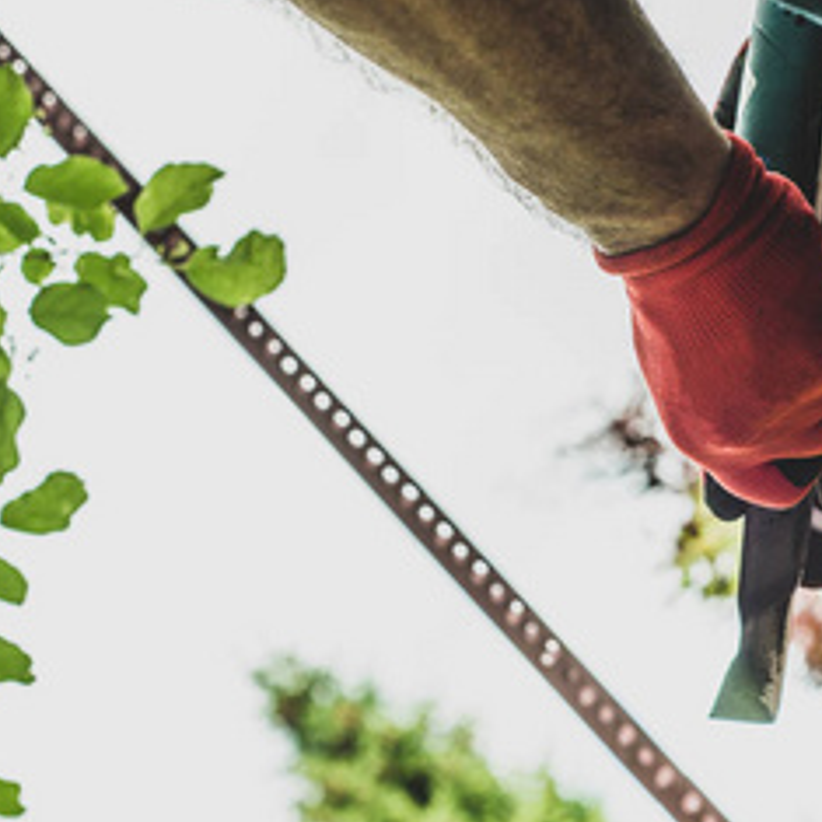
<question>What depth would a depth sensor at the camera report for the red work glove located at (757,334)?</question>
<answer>Approximately 55.5 centimetres.</answer>
